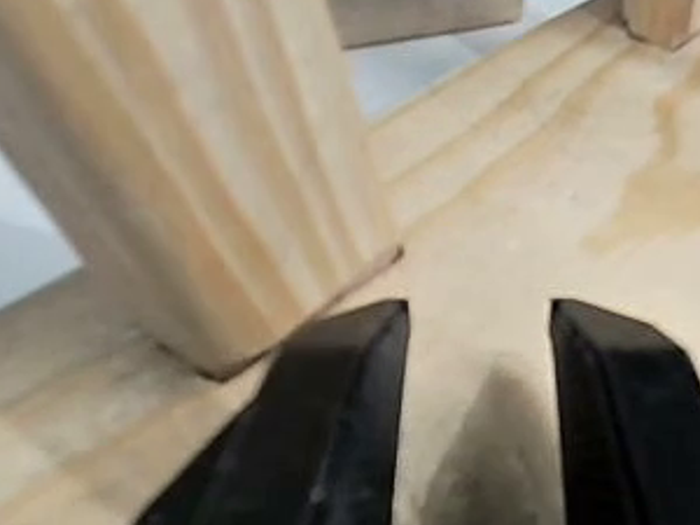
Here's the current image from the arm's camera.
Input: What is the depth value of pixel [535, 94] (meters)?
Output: 0.170 m
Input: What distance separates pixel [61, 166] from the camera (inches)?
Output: 3.5 in
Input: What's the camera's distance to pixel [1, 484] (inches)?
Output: 3.9 in
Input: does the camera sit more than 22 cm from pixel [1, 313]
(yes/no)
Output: no
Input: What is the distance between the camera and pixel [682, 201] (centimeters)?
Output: 13.9 cm
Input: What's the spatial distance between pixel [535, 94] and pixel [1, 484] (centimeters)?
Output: 13.4 cm
